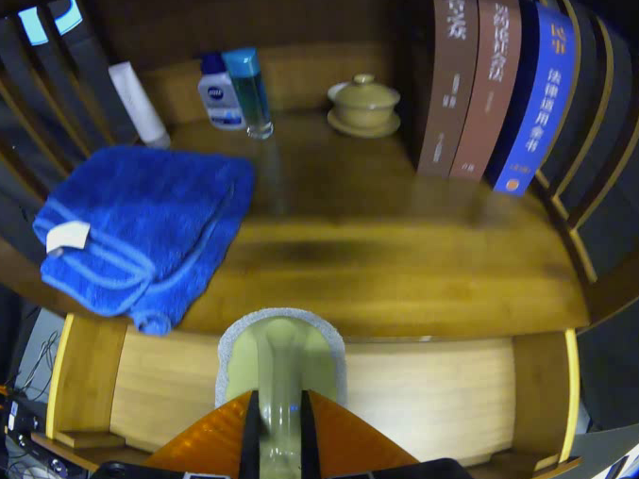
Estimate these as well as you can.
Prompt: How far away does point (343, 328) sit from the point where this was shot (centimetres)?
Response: I'd say 21.2 cm.

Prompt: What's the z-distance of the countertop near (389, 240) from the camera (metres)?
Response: Close to 0.259 m.

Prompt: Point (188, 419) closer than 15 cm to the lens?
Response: no

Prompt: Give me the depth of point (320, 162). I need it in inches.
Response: Somewhere near 13.0 in.

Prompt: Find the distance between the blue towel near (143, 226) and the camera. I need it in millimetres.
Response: Somewhere near 209 mm.

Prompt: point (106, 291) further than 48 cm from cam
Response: no

